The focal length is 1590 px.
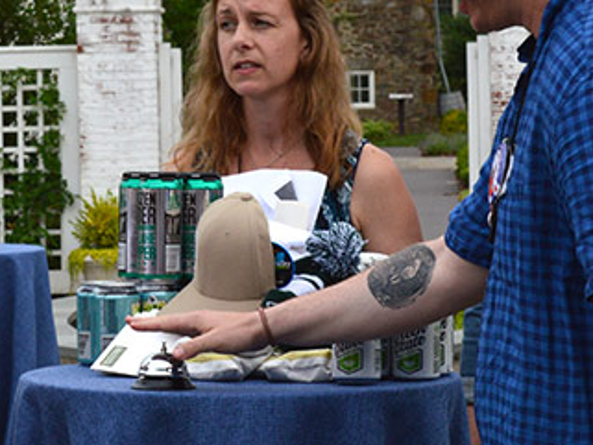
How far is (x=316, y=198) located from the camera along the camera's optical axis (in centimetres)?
285

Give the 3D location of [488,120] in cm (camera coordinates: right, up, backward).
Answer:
(137, 73, -1153)

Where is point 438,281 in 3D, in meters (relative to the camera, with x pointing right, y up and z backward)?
(0.20, -0.08, -2.31)

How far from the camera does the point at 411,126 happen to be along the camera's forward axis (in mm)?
41397

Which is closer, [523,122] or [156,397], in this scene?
[523,122]

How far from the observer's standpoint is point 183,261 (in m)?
2.80

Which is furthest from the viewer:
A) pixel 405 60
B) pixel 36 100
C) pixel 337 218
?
pixel 405 60

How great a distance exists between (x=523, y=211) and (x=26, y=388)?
1.10 meters

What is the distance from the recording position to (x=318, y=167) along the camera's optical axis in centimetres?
363

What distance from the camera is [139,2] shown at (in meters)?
11.9

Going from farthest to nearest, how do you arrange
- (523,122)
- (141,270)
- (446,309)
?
(141,270)
(446,309)
(523,122)

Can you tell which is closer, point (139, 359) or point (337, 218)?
point (139, 359)

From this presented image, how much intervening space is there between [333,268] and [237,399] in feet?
1.18

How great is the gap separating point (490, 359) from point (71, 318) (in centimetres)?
762

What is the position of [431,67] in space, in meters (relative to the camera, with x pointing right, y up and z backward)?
(3.44, 3.97, -40.92)

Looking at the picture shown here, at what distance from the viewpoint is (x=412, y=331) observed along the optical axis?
8.33 ft

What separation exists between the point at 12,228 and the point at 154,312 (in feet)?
31.4

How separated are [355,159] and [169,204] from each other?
0.95m

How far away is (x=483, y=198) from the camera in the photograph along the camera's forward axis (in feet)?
7.14

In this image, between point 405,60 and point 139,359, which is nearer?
point 139,359

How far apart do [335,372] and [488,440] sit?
635 millimetres

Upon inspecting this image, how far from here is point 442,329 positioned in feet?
8.85

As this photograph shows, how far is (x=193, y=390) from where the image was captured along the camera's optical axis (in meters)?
2.51
